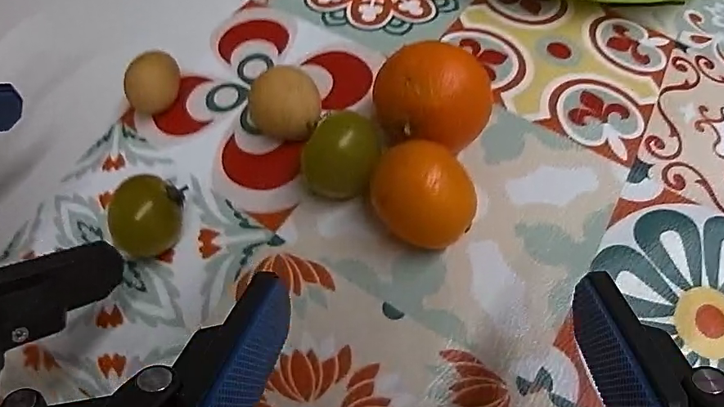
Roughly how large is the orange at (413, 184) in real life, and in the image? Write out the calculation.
Physical size ≈ 3.4 cm
Edges: (388, 150), (456, 239)
Size in the image = sqrt((456 - 388)^2 + (239 - 150)^2) = 112 px
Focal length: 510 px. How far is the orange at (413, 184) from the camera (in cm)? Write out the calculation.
Distance from the camera = focal length * physical size / size in the image = 510 * 3.4 / 112 = 15.5 cm
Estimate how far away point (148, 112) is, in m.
0.188
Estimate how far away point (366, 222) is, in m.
0.171
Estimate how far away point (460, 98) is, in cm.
16.0
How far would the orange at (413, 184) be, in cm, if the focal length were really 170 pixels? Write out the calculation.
Distance from the camera = focal length * physical size / size in the image = 170 * 3.4 / 112 = 5.2 cm
